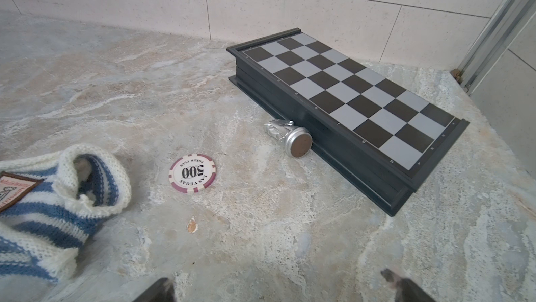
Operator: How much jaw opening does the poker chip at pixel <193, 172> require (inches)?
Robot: 1.6 inches
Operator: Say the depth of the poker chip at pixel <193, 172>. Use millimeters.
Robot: 204 millimeters
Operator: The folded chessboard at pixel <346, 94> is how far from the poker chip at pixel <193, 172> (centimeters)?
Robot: 17.2 centimeters
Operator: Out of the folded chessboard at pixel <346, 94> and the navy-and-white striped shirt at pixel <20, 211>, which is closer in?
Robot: The navy-and-white striped shirt
